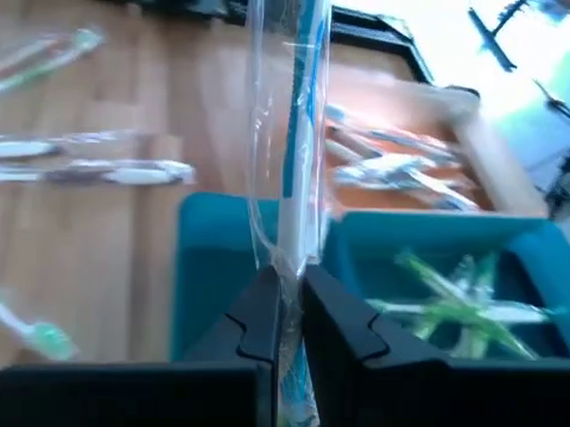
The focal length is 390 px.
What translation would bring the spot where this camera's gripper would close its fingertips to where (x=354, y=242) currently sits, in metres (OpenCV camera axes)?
(0.060, 0.008, 0.248)

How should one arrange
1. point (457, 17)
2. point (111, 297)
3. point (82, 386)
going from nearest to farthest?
point (82, 386) → point (111, 297) → point (457, 17)

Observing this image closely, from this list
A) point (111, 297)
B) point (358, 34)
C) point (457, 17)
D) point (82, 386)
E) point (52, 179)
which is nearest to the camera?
point (82, 386)

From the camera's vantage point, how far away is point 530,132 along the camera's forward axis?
2.304 m

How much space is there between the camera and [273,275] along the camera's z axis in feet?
0.312

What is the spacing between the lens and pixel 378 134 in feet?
1.546

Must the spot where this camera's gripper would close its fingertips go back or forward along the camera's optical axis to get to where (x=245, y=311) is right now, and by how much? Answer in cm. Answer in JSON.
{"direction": "back", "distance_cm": 3.5}

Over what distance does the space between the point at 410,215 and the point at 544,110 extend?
2.713 metres

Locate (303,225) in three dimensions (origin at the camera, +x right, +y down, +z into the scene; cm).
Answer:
(0.5, 0.3, 10.2)

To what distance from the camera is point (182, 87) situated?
1.413ft

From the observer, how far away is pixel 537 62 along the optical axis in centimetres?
288.1

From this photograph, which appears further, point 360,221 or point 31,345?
point 360,221

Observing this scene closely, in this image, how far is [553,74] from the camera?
2849 millimetres

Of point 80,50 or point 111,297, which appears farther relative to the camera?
point 80,50

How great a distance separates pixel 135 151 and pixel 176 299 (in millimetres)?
156

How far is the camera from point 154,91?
16.22 inches

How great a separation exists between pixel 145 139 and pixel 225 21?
0.250m

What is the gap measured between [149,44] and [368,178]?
11.99 inches

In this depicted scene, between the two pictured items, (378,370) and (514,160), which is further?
(514,160)

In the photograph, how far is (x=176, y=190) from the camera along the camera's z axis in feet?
1.161

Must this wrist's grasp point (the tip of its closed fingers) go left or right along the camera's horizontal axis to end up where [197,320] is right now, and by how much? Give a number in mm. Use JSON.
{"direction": "left", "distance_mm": 71}

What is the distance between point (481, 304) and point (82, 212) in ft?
1.175

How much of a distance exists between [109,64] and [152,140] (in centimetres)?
11.7

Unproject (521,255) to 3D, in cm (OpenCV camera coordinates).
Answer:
(25.1, 4.5, 42.5)

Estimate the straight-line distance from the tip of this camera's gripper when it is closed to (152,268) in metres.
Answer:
0.226

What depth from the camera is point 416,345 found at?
0.063 metres

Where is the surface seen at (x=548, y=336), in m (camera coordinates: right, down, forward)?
(0.256, 0.120, 0.391)
